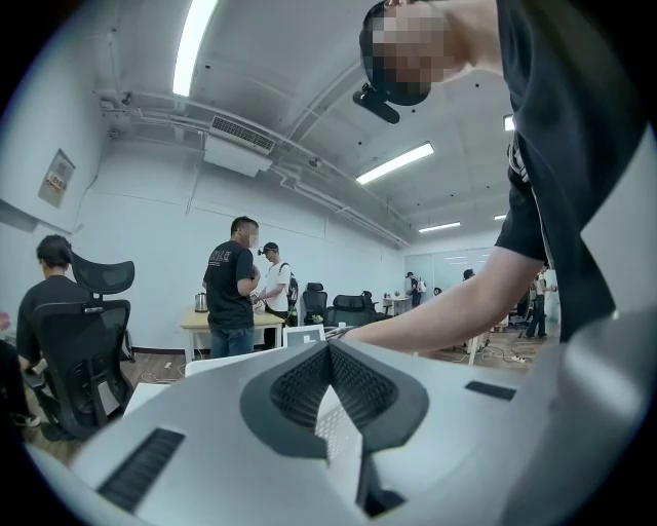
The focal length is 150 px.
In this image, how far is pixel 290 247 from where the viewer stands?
2.881 m

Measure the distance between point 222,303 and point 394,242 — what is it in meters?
5.958

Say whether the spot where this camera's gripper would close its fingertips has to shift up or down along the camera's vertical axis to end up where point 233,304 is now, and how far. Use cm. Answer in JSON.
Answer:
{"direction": "down", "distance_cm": 24.3}

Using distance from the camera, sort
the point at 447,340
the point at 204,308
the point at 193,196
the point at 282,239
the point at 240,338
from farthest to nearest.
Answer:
the point at 282,239, the point at 193,196, the point at 204,308, the point at 240,338, the point at 447,340

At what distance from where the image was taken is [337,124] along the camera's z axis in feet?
6.599

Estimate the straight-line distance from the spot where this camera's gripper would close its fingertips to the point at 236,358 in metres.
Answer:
0.366

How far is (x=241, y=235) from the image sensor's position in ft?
3.766

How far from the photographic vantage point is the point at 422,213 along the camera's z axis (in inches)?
175.31

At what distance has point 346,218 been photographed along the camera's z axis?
4.009 metres

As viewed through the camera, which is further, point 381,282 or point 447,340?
point 381,282

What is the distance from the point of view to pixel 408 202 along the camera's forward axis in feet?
14.325

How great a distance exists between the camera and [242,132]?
1.474 meters

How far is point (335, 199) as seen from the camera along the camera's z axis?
2.884m

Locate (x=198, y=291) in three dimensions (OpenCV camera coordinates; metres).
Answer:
(-1.866, 0.404, 1.829)

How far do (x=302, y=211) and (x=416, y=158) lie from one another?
2.263m

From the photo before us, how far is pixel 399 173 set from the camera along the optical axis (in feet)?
10.183

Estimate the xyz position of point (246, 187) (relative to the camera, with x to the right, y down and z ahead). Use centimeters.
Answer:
(-142.9, -133.2, 237.6)

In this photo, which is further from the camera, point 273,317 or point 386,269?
point 386,269

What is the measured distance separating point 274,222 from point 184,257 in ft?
5.208

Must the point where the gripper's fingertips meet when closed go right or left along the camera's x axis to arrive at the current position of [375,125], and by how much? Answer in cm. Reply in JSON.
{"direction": "right", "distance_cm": 75.7}

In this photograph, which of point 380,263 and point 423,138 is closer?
point 423,138

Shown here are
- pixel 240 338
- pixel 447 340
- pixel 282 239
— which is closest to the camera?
pixel 447 340

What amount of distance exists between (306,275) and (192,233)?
2.103m

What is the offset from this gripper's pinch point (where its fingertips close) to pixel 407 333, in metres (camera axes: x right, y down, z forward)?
(0.111, 0.053, 0.099)

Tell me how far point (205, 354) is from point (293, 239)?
8.041ft

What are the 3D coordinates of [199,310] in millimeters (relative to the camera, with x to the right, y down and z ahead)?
(-1457, 539, 1416)

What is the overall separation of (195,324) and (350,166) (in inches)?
144.77
